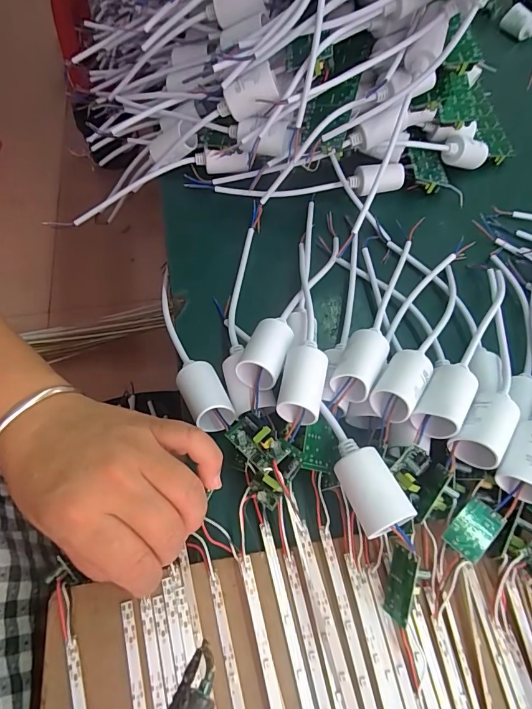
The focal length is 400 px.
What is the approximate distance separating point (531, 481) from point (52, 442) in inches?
10.43

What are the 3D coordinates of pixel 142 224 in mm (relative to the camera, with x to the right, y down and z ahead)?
(-441, -465, 1443)

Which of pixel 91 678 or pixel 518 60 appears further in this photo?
pixel 518 60

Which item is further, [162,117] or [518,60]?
[518,60]

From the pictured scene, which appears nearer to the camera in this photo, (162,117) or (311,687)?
(311,687)

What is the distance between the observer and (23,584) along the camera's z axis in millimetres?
252

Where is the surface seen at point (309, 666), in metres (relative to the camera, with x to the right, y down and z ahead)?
(0.023, 0.168, 0.216)

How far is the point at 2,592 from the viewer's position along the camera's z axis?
0.239m

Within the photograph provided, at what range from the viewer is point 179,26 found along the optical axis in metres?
0.386

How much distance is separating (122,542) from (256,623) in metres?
0.090

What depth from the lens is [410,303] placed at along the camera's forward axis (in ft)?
1.079

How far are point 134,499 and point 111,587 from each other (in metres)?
0.071

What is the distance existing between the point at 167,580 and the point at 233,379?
0.127m

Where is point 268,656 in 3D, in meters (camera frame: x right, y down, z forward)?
(0.001, 0.160, 0.213)

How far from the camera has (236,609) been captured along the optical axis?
0.229 metres

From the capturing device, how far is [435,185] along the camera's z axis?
40.9 cm

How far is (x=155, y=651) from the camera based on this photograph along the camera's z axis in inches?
8.50

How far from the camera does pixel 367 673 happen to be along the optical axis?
215 millimetres

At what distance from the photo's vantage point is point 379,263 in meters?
0.368

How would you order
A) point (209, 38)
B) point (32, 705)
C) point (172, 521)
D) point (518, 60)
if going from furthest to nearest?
point (518, 60)
point (209, 38)
point (32, 705)
point (172, 521)

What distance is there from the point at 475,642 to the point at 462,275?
28.6cm

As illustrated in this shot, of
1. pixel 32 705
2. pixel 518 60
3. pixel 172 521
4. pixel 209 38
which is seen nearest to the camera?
pixel 172 521

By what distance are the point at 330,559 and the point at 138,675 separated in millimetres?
118
